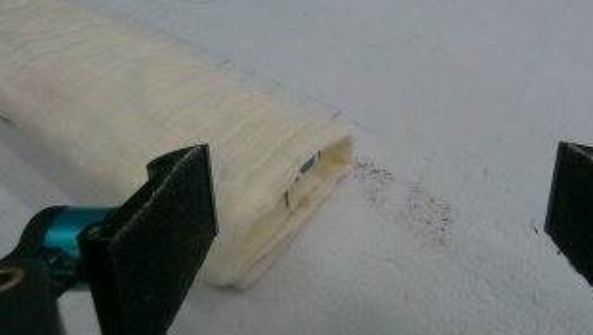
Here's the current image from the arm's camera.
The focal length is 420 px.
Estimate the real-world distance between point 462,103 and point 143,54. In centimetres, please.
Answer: 16.4 centimetres
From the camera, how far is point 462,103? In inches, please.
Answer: 8.3 inches
